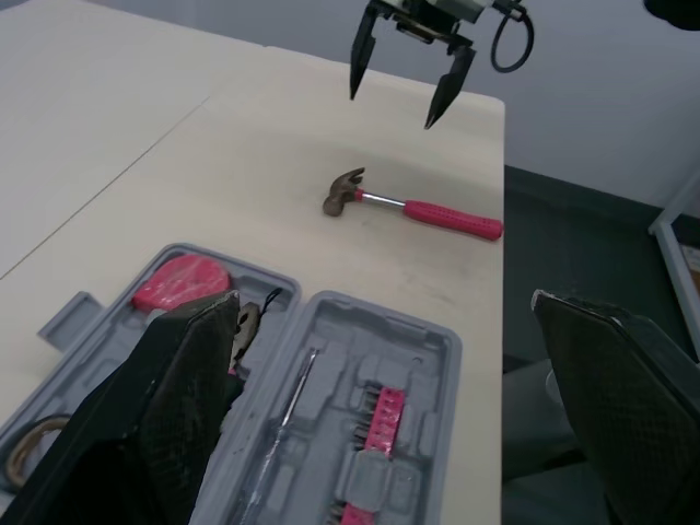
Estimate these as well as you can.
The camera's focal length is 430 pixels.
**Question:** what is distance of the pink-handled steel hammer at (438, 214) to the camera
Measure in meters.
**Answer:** 0.431 m

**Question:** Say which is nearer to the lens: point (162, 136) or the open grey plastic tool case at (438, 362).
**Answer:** The open grey plastic tool case at (438, 362)

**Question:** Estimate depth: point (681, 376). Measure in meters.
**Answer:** 0.062 m

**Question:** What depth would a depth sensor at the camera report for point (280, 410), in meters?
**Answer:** 0.268 m

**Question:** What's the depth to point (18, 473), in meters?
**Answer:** 0.229 m

